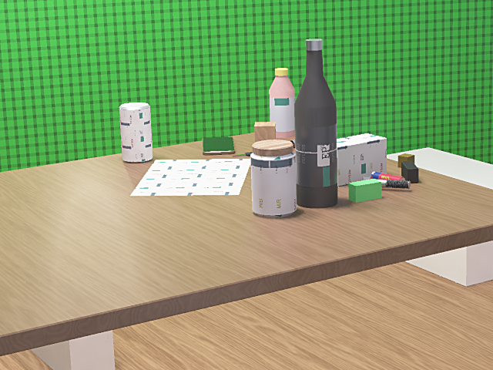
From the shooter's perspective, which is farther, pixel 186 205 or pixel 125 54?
pixel 125 54

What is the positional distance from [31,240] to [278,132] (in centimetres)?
87.1

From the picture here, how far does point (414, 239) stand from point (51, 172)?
884 millimetres

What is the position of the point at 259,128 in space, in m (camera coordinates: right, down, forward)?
(0.030, -0.127, 2.647)

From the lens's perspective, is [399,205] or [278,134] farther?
[278,134]

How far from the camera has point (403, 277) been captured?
442.0cm

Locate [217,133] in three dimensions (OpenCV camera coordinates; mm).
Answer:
(-119, -210, 4853)

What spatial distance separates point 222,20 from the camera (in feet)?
15.576

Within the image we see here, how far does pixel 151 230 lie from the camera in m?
2.041

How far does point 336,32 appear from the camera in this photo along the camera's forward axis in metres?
4.890

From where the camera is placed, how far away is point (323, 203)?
7.023 feet

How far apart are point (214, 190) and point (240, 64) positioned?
2566 millimetres

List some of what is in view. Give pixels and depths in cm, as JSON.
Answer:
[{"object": "block", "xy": [364, 190], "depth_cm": 217.6}, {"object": "jar", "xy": [273, 178], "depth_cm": 207.0}]

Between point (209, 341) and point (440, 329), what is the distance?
0.760m

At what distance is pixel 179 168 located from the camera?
8.129 feet

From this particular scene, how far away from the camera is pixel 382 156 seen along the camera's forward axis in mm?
2334

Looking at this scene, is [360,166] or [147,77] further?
[147,77]

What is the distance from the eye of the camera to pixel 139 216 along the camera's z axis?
2133 millimetres
